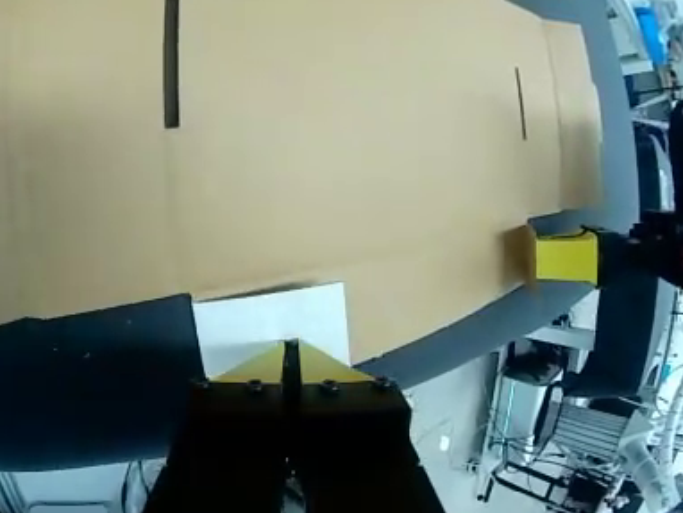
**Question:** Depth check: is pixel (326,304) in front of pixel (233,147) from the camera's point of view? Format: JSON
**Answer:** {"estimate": false}

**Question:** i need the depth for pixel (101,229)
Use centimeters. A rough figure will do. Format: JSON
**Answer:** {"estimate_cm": 8}

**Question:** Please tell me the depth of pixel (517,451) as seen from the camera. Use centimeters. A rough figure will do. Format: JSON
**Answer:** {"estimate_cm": 138}

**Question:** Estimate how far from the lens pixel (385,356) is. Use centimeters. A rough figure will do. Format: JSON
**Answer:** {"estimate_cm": 14}

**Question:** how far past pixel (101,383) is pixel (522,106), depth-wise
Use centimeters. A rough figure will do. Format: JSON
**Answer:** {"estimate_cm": 12}

